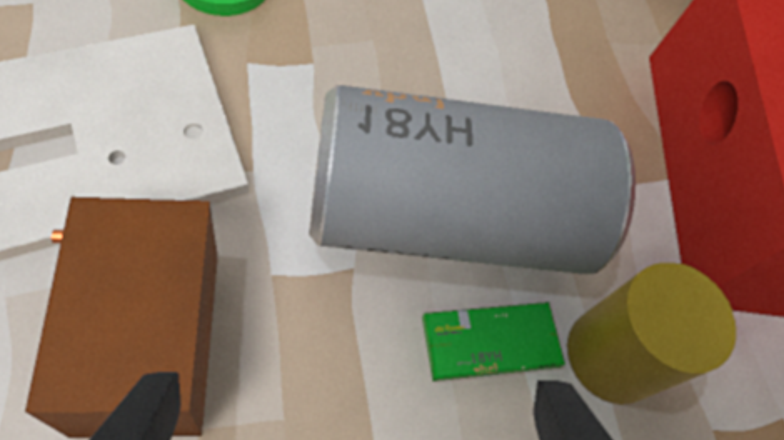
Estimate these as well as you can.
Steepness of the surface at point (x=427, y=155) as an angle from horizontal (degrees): 16 deg
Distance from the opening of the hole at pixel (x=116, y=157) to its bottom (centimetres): 0.7 centimetres
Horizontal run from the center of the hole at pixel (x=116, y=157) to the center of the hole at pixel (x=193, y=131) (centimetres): 3.4 centimetres
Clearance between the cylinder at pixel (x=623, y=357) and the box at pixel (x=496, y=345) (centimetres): 0.5 centimetres
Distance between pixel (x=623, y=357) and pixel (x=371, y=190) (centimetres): 11.0 centimetres
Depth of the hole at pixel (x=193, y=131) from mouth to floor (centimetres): 0.3 centimetres
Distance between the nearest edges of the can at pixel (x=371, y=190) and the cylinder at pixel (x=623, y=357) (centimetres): 0.9 centimetres
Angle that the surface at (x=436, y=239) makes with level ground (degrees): 75 deg
